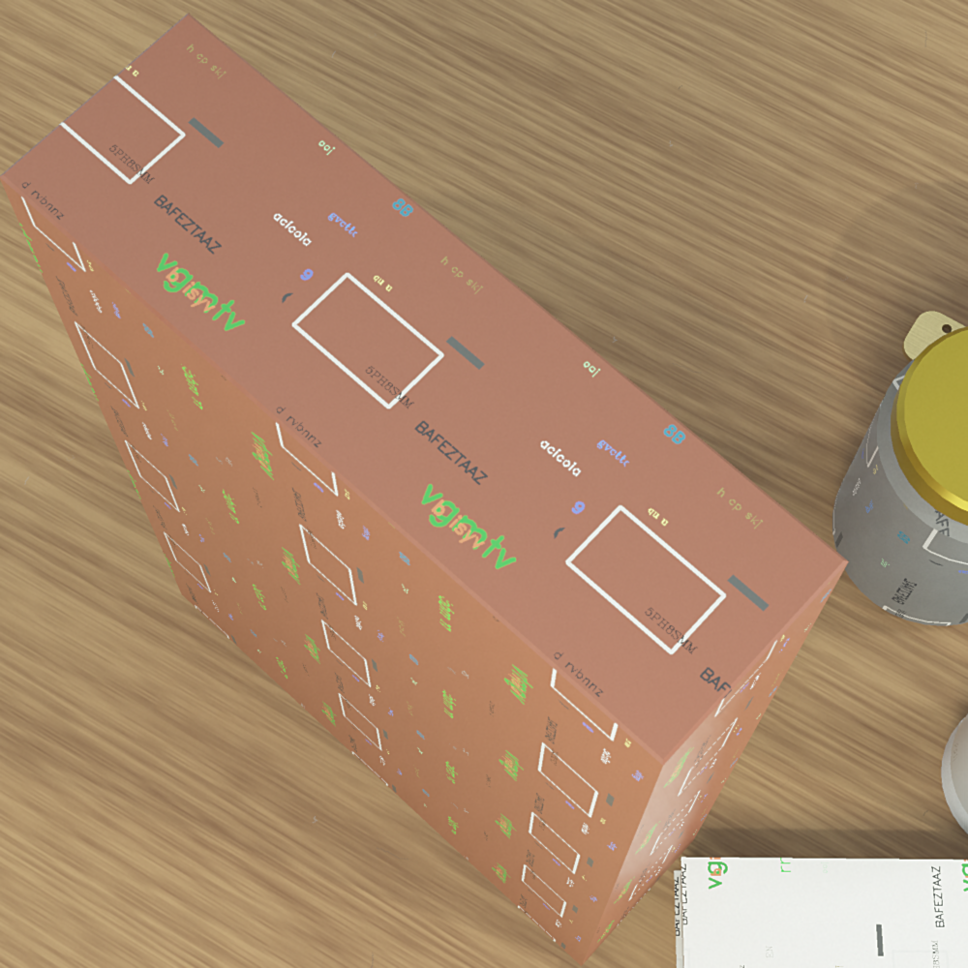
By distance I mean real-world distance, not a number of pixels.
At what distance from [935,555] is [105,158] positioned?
0.338 m

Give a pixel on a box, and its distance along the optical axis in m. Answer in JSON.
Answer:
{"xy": [414, 485], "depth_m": 0.427}

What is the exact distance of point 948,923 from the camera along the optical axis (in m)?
0.678

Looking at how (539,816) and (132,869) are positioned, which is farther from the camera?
(132,869)

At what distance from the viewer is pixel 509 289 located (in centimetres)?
44.4

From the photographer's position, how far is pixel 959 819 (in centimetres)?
71.4

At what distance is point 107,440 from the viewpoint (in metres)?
0.766

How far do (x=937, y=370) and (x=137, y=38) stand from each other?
1.214ft

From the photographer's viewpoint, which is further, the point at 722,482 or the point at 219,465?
the point at 219,465

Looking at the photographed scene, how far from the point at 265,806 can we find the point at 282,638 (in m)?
0.097

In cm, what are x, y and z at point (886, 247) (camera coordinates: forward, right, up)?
(79.9, 16.0, 9.4)

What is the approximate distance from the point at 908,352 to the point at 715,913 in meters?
0.236

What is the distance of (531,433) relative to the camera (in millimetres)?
431

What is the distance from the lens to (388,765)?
68.0 cm

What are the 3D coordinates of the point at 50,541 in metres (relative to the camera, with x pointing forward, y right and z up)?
(0.752, -0.162, -0.022)

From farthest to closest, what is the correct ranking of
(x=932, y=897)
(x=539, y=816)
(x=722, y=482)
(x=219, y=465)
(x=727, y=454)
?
(x=727, y=454) > (x=932, y=897) > (x=539, y=816) > (x=219, y=465) > (x=722, y=482)

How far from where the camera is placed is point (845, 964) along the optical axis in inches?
26.49

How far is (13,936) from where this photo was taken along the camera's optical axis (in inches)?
27.56
